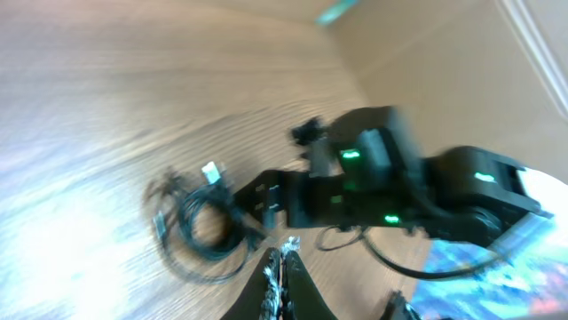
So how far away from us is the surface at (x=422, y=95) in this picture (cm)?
86.4 cm

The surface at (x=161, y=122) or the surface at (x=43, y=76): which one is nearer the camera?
the surface at (x=43, y=76)

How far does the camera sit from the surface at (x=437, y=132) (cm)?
87.2 cm

